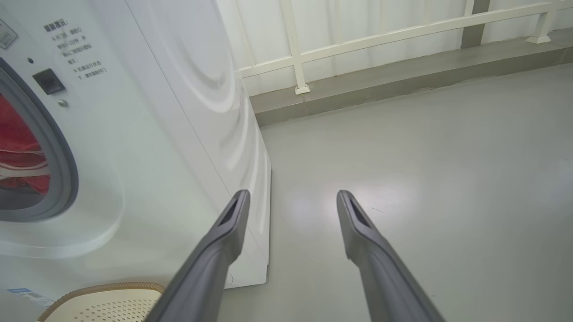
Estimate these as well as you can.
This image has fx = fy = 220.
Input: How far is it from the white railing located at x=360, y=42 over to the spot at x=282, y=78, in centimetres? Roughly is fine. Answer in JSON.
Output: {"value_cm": 36}
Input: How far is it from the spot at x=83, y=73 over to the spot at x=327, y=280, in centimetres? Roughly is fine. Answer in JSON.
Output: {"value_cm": 48}
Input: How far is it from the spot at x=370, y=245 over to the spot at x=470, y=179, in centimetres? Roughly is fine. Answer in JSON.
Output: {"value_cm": 62}
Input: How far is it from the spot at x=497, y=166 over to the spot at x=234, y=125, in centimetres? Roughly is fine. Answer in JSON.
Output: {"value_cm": 64}
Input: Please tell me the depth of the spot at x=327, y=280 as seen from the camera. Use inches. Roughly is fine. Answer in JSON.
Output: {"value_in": 17}
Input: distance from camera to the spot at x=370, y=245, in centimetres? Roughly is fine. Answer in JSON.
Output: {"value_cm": 7}
